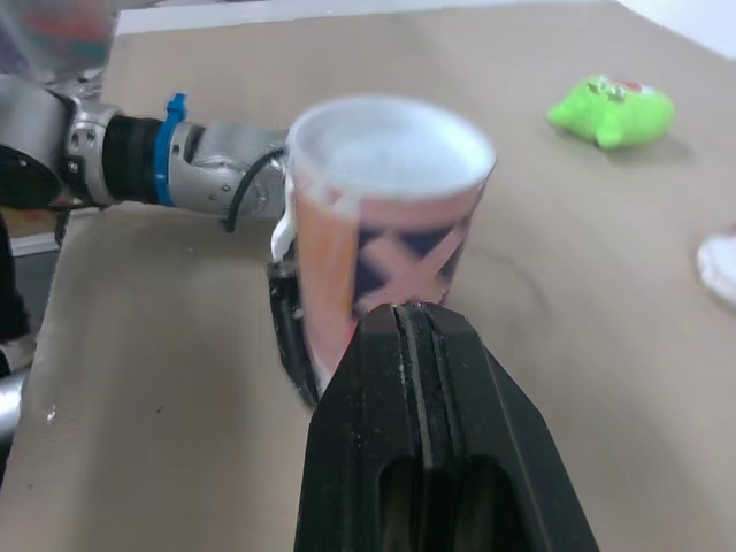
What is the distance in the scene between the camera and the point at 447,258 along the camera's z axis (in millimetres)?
165

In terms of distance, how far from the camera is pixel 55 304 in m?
0.277

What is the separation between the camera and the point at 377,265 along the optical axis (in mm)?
157

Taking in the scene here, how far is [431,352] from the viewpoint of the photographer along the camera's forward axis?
71 mm

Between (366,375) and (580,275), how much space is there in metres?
0.280

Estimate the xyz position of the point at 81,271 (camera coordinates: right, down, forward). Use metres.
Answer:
(-0.193, -0.004, 0.297)

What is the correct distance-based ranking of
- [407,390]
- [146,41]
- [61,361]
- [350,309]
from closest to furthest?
[407,390]
[350,309]
[61,361]
[146,41]

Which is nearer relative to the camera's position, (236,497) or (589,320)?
(236,497)

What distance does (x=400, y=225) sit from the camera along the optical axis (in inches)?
5.72

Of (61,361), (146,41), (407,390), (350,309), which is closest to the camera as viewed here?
(407,390)

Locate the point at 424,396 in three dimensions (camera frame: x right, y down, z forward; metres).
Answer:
(0.008, 0.017, 0.064)

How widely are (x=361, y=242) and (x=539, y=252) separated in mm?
210

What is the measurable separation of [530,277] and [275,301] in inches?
6.94

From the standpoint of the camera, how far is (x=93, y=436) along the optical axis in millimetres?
220

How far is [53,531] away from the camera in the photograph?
0.626 ft

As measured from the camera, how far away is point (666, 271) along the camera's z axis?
310 millimetres

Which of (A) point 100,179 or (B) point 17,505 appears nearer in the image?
(B) point 17,505

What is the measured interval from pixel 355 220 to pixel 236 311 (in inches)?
6.18

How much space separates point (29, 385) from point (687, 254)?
1.409 feet

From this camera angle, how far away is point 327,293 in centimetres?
17.6

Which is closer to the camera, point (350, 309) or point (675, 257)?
point (350, 309)

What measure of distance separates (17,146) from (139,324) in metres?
0.122

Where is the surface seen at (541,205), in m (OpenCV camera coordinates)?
(0.138, -0.058, 0.360)
